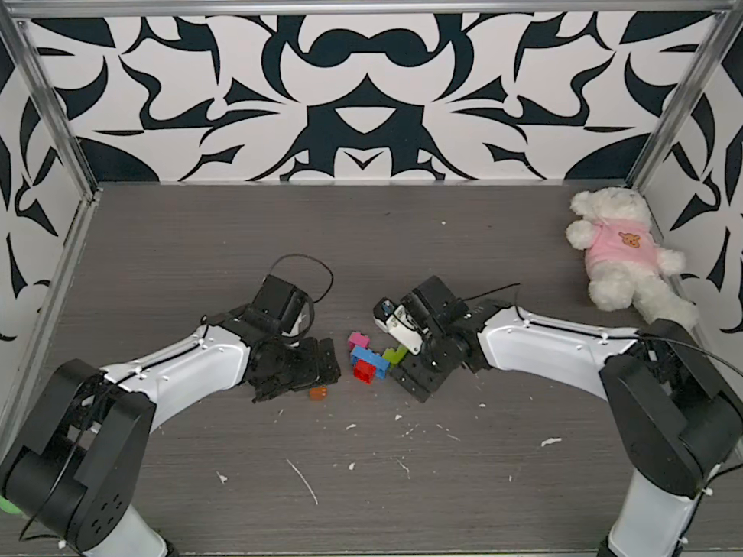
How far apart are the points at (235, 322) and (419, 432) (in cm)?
37.4
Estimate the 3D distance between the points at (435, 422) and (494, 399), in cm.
10.6
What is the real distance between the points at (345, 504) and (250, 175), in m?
0.695
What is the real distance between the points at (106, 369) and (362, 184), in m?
0.823
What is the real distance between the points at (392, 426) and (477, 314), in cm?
29.2
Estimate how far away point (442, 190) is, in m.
1.254
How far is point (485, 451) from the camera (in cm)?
87.8
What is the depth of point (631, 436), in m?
0.507
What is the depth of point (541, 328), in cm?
61.6
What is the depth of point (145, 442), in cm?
47.4
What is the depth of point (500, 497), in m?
0.838
